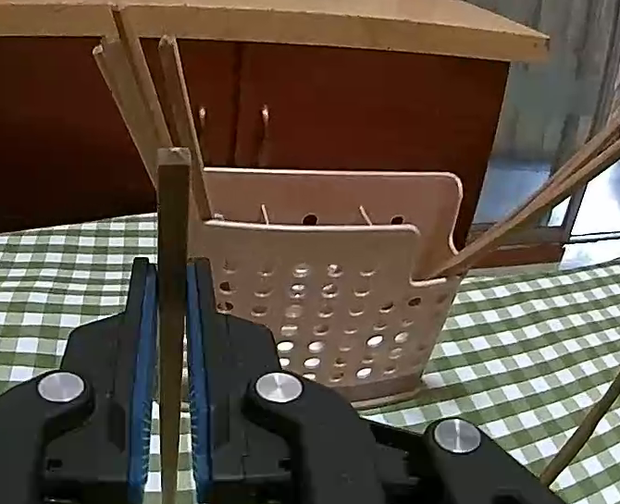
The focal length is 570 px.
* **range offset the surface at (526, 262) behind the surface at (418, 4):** 1.058 m
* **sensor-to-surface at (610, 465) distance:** 0.353 m
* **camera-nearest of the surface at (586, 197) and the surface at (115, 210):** The surface at (115, 210)
